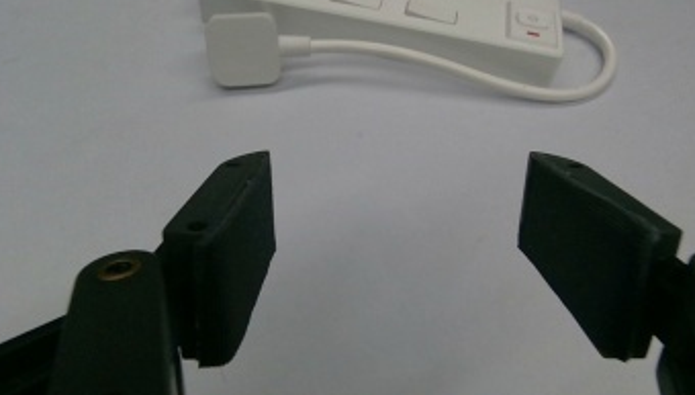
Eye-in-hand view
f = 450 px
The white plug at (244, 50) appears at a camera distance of 9.0 inches.
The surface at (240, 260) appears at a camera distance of 3.3 inches.
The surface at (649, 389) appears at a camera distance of 6.6 inches.
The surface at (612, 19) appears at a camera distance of 11.5 inches.
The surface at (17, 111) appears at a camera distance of 9.1 inches.
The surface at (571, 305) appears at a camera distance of 3.5 inches.
